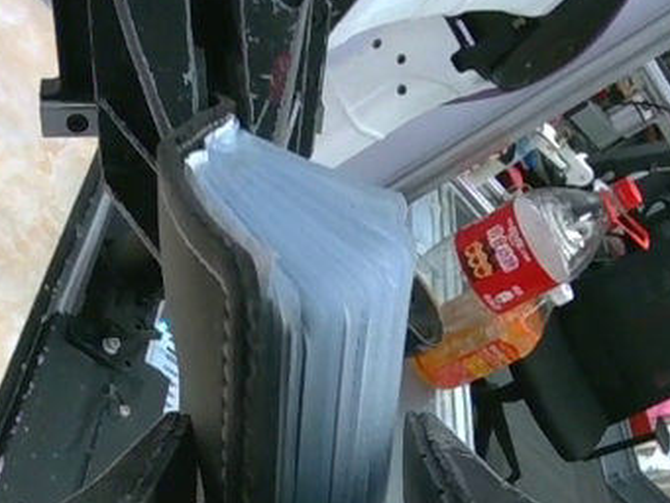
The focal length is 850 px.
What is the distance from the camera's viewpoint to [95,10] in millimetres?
207

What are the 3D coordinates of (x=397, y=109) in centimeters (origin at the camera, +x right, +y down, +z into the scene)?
(4.0, -9.2, 56.4)

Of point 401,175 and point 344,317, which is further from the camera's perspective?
point 401,175

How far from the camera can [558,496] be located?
132.30 inches

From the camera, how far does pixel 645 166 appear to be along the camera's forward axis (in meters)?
1.235

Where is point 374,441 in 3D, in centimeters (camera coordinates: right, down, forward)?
(0.6, 2.9, 12.7)

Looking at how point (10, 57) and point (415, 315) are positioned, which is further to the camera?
point (415, 315)

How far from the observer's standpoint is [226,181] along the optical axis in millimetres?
139

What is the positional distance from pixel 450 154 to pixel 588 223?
0.175 meters

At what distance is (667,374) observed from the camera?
9.207 ft

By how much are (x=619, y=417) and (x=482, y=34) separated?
2.576 m

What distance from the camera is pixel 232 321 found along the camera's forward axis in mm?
116

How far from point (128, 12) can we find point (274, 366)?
0.332ft

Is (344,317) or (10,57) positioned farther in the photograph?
(10,57)

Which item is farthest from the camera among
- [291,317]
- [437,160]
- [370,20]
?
[437,160]

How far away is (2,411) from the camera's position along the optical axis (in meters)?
0.557

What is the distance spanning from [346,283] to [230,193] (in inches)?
1.11

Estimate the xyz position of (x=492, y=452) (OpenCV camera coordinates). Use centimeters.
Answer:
(54.6, 70.4, 294.2)

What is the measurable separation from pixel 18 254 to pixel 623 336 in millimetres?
2527

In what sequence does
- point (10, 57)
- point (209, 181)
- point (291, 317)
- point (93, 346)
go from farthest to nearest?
point (10, 57) > point (93, 346) > point (209, 181) > point (291, 317)

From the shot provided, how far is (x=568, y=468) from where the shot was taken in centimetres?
359.3

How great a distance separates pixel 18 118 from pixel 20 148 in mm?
33

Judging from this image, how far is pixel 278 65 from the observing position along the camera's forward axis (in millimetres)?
189
